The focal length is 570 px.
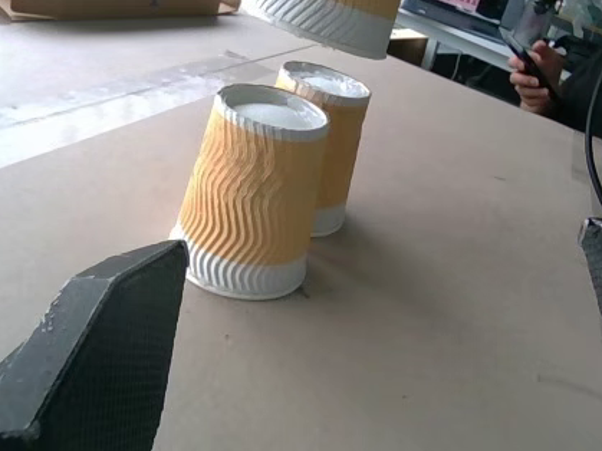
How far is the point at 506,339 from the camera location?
0.30m

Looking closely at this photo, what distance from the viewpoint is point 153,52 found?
0.54 meters

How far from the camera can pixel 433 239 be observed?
1.236 ft

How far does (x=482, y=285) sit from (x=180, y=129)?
23.5 centimetres

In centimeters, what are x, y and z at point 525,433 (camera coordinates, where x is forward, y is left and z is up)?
(24.7, -10.0, -9.3)

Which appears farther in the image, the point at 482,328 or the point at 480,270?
the point at 480,270

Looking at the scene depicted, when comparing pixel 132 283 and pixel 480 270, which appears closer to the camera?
pixel 132 283

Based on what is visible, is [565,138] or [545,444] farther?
[565,138]

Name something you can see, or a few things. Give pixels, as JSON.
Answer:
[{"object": "seated person", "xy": [578, 92]}]

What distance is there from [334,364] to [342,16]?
0.16m

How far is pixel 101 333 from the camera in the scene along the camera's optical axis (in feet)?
0.23

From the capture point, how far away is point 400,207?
40.4cm

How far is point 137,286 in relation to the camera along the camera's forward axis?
0.08 meters

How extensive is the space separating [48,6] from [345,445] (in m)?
0.49

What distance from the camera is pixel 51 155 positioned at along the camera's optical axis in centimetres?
34.0

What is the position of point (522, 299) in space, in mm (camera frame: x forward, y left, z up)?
(339, -135, -46)

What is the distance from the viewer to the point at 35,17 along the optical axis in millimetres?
527

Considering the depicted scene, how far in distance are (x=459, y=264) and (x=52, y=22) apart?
17.15 inches
